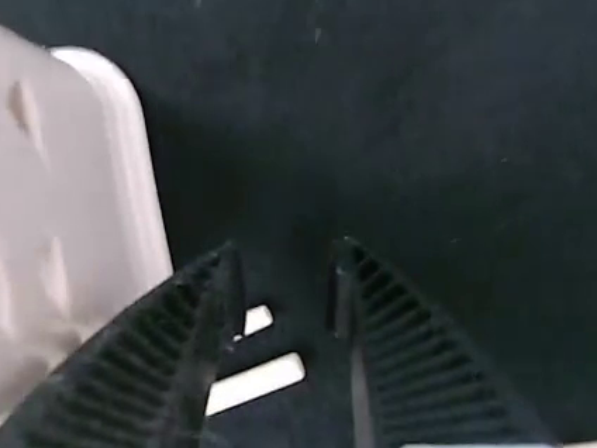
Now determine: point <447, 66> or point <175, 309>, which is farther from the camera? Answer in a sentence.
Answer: Point <447, 66> is the farther one.
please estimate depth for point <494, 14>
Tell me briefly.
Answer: About 135 millimeters.
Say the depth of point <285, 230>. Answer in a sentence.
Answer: I'd say 143 millimeters.
